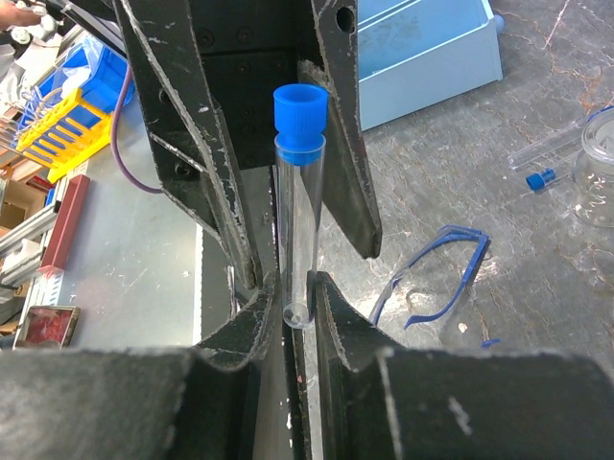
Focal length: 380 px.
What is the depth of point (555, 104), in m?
0.327
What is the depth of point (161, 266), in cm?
53.3
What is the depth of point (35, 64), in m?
1.205
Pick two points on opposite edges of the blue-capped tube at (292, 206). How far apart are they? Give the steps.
Actual size ≈ 1.2 cm
Edges: (277, 206), (320, 206)
Apparent size = 320 - 277 = 43 px
